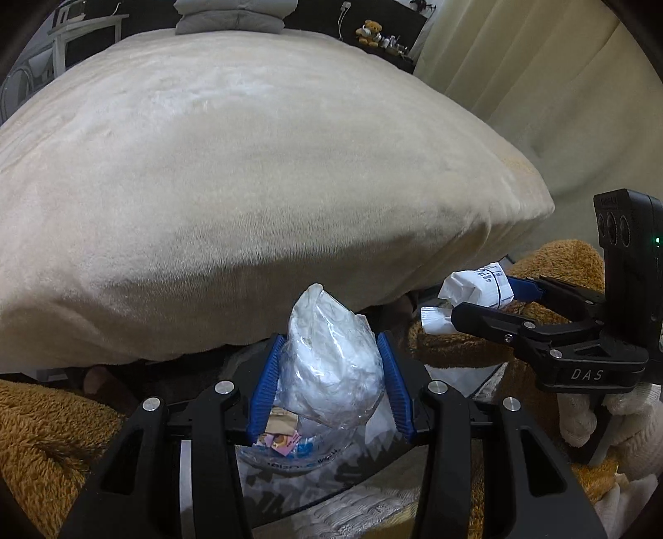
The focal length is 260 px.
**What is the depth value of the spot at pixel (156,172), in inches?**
5.6

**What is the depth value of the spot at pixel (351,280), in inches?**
9.9

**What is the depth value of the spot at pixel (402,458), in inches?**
15.9

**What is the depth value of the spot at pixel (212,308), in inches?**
7.2

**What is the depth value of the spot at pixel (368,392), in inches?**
3.6

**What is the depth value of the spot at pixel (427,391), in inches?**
2.9

